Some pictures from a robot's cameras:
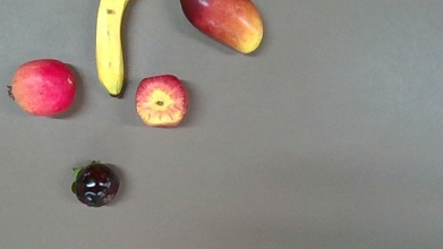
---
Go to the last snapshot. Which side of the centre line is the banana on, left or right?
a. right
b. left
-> b. left
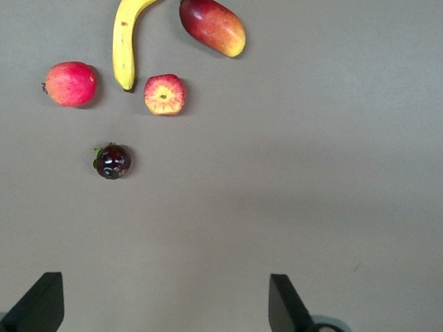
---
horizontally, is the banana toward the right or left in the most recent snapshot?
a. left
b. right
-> a. left
